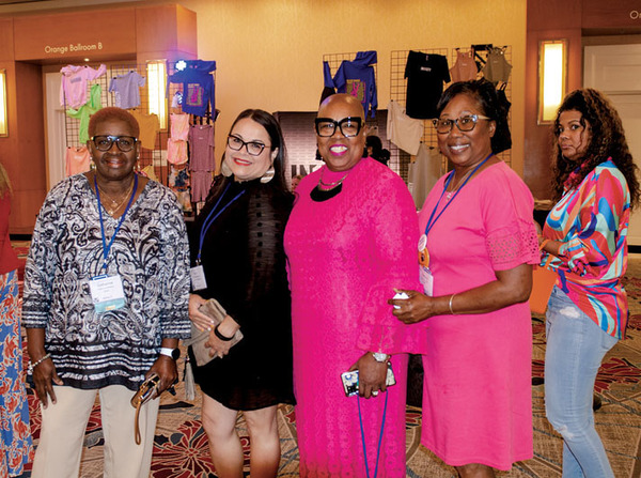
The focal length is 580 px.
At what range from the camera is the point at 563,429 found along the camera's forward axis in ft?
7.00

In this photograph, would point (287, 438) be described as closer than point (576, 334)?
No

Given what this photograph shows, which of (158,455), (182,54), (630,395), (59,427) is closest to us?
(59,427)

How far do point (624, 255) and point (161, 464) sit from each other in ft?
7.96

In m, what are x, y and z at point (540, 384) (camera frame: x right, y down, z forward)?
(1.57, 1.04, 4.14)

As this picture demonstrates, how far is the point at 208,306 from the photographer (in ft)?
7.02

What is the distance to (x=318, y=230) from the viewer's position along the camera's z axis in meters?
1.99

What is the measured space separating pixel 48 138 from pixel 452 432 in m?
12.6

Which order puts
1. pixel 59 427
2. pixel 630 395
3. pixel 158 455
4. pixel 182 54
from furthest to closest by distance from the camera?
pixel 182 54 → pixel 630 395 → pixel 158 455 → pixel 59 427

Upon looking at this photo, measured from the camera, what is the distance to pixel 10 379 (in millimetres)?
2725

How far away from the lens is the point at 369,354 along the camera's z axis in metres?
1.91

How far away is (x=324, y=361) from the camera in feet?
6.71

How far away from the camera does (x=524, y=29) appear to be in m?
9.67

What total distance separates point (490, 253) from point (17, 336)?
2.23 meters

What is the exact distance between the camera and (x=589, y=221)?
2129 millimetres

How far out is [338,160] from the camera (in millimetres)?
2043

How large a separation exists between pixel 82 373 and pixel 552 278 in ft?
6.04

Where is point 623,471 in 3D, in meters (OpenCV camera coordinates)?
(1.50, 1.15, 2.87)

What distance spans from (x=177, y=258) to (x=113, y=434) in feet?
2.20

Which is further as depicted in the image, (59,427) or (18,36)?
(18,36)

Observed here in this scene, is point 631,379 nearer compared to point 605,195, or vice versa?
point 605,195

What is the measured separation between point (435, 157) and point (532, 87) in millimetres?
2449

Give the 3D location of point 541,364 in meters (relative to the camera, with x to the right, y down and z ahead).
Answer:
(1.76, 1.00, 4.61)
